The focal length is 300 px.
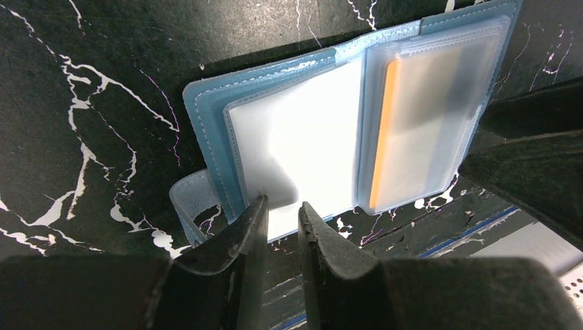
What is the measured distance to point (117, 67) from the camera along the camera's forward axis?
0.310ft

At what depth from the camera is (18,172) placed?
0.10m

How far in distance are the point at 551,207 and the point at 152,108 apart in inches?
5.81

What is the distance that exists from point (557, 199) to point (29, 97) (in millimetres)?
177

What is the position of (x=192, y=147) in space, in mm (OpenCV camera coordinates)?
(-38, -8, 122)

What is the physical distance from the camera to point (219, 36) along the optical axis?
0.10 metres

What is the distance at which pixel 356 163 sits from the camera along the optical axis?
160mm

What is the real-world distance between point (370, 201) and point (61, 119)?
0.15 metres

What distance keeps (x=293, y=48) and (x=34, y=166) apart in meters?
0.10

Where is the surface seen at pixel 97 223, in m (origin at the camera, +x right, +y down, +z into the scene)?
(-0.081, 0.023, 0.126)

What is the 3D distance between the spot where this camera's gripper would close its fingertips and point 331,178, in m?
0.03

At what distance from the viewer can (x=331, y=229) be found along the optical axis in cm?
10.1

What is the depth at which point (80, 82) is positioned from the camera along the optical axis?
93 millimetres

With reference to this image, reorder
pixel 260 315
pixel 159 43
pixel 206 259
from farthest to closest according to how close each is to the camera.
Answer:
pixel 260 315 > pixel 159 43 > pixel 206 259

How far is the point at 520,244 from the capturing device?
38.1cm

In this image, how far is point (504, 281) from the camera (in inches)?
1.24

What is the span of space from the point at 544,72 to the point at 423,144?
0.344 feet

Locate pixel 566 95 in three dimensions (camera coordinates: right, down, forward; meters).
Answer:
(0.116, -0.030, 0.122)

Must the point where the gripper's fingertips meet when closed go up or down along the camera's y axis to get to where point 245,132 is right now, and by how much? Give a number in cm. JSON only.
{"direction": "up", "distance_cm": 3.2}

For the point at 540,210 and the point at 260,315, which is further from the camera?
the point at 260,315

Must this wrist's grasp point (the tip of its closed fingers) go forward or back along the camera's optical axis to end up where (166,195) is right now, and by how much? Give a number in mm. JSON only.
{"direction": "back", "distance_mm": 19}

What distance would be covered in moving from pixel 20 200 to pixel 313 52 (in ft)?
0.40

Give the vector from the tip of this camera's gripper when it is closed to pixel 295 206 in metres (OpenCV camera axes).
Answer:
(0.008, 0.004, 0.015)

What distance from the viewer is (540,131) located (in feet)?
0.44

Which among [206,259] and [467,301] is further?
[206,259]

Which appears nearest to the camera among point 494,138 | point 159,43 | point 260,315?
point 159,43

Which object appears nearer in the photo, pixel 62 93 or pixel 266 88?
pixel 62 93
